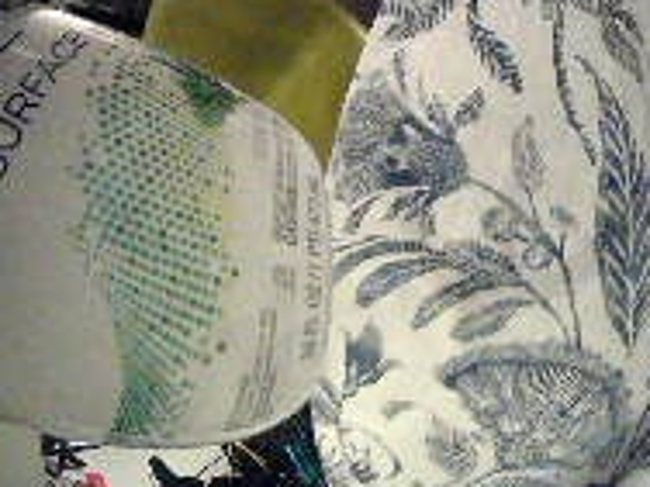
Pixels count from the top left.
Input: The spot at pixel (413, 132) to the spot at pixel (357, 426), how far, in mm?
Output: about 200 millimeters
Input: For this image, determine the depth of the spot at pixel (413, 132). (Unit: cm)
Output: about 13.1 centimeters
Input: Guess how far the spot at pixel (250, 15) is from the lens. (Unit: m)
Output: about 0.456 meters
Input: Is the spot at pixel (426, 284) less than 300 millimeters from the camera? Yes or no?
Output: yes
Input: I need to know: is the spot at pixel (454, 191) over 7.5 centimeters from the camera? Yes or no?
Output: yes
